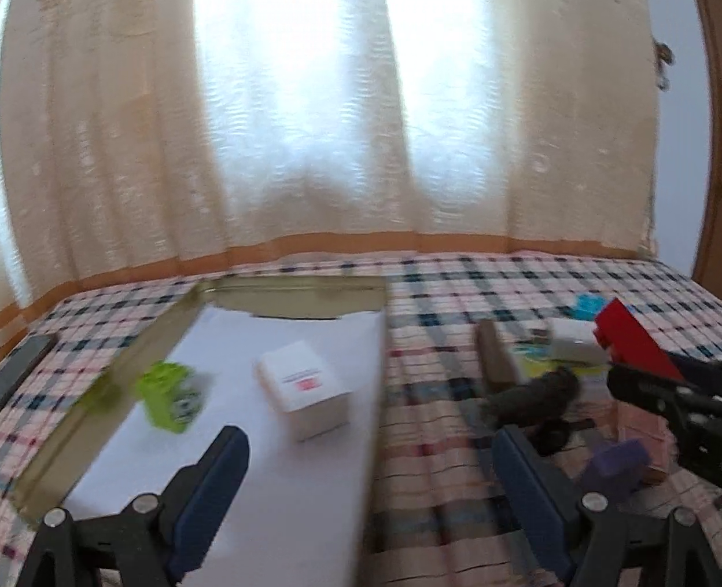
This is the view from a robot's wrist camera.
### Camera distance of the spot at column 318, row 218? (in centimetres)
Its depth is about 51 centimetres.

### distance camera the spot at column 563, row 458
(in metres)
I'd estimate 0.18 metres.

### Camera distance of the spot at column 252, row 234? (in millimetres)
Roughly 495 millimetres.

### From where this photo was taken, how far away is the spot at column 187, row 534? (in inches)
2 inches.

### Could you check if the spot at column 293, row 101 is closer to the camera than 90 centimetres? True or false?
True.

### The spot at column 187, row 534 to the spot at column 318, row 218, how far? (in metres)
0.48 metres or so.

